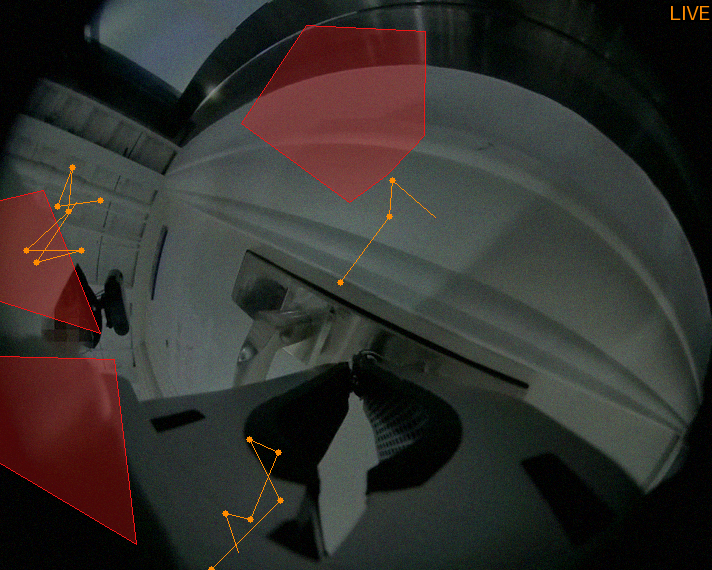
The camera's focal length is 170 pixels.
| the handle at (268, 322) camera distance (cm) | 10.0 |
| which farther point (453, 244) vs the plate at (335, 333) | plate at (335, 333) |
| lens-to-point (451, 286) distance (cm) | 8.7 |
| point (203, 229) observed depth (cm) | 26.5 |
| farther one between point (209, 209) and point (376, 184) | point (209, 209) |
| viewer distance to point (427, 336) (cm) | 11.2 |
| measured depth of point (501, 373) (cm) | 9.0 |
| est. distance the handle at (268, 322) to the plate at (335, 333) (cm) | 5.5 |
